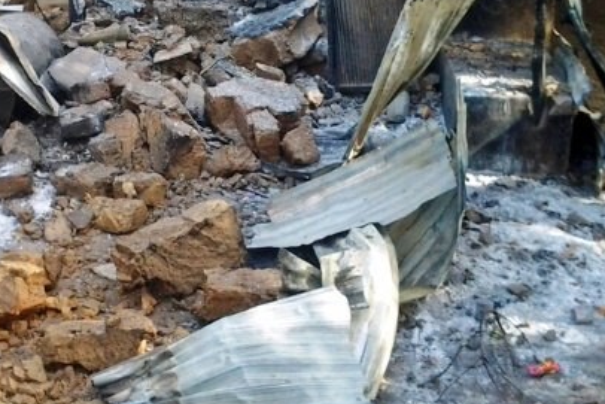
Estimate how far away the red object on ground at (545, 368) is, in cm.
398.2
